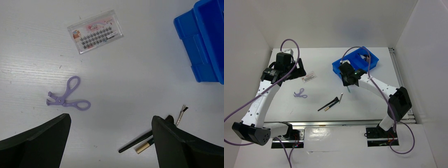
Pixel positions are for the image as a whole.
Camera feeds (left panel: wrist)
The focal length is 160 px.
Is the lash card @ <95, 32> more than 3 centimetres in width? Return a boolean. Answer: True
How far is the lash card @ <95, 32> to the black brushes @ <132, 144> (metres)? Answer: I get 0.296 metres.
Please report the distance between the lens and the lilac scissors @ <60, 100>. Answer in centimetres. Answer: About 37.2 centimetres from the camera.
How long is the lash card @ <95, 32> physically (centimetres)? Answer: 11.8 centimetres, roughly.
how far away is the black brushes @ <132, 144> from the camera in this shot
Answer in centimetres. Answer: Depth: 42.8 centimetres.
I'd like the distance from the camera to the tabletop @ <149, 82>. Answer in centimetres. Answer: Looks like 42.6 centimetres.
